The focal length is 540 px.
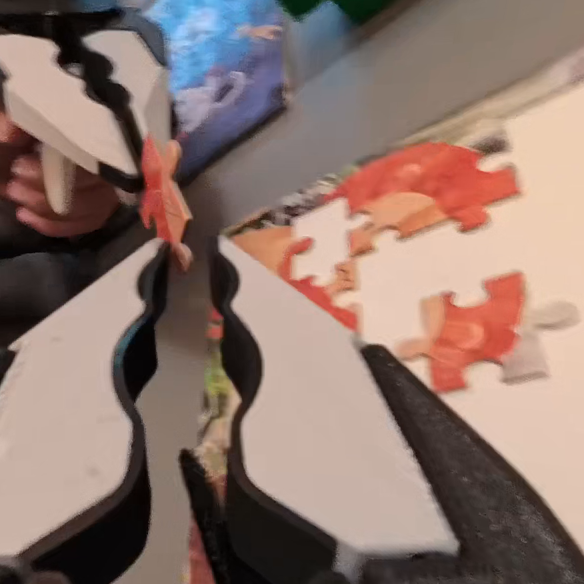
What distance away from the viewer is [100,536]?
0.214 feet

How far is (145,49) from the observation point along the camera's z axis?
0.21m

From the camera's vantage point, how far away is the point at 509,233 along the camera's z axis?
187 mm

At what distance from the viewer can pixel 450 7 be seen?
0.834 ft

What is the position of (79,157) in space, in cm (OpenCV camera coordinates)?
(-7.0, -4.4, 16.4)

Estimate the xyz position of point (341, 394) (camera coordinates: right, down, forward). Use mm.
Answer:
(6, 16, 88)

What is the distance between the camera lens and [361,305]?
20.9 centimetres

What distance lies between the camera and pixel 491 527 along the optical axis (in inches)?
2.80

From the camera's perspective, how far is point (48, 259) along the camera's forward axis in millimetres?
318

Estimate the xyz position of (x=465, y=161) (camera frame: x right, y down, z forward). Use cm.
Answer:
(5.9, -4.7, 21.0)

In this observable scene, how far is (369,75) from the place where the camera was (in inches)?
10.56

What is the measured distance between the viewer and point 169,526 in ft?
0.71
